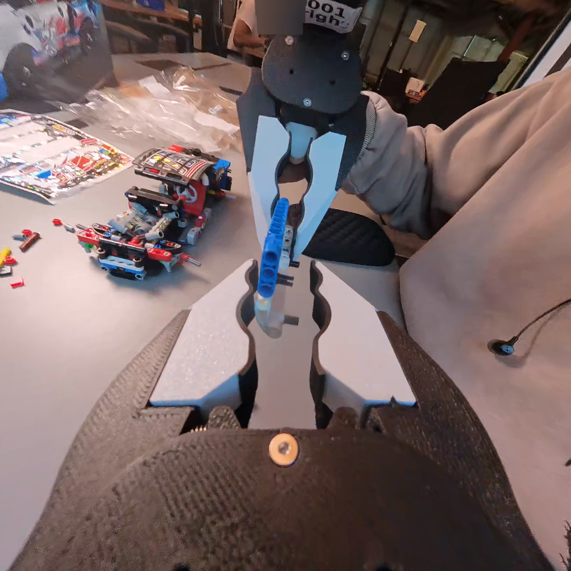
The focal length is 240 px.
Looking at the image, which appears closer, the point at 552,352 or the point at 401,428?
the point at 401,428

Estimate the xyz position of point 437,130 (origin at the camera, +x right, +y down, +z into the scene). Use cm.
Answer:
(22.3, -22.8, 35.2)

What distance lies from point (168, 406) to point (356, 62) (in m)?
0.234

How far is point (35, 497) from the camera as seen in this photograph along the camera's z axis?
12.9 cm

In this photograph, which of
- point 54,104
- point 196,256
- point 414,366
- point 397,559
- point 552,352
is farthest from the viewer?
point 54,104

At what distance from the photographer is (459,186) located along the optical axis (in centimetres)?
32.0

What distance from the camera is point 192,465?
4.8 centimetres

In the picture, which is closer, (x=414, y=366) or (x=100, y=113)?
(x=414, y=366)

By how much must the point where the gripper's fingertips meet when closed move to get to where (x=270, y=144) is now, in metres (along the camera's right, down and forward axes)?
(-0.011, -0.089, 0.023)

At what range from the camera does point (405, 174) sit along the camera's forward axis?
1.130 feet

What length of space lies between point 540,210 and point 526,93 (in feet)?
0.556

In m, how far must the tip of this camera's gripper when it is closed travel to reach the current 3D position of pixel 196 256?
0.171

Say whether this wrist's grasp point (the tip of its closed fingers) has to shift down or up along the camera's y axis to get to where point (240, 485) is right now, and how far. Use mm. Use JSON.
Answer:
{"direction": "down", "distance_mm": 52}

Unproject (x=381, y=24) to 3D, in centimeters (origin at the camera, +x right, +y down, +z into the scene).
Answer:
(182.7, -498.7, 457.8)

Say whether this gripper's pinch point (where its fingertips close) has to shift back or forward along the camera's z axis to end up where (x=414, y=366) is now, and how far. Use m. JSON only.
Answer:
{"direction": "back", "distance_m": 0.080}

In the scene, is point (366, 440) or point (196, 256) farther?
point (196, 256)

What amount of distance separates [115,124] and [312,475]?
599 mm

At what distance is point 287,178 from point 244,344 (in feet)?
0.678

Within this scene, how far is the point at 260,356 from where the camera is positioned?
219 mm

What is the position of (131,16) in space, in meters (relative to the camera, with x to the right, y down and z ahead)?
(-1.368, -2.385, 2.122)

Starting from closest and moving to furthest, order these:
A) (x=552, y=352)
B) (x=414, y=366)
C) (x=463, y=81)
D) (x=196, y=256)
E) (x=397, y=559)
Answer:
(x=397, y=559)
(x=414, y=366)
(x=552, y=352)
(x=196, y=256)
(x=463, y=81)

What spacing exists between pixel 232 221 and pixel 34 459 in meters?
0.296

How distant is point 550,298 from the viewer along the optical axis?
0.562ft

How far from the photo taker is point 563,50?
0.458m

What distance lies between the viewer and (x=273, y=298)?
163mm

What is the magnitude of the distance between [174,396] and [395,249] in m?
0.440

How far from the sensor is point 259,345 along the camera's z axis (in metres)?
0.226
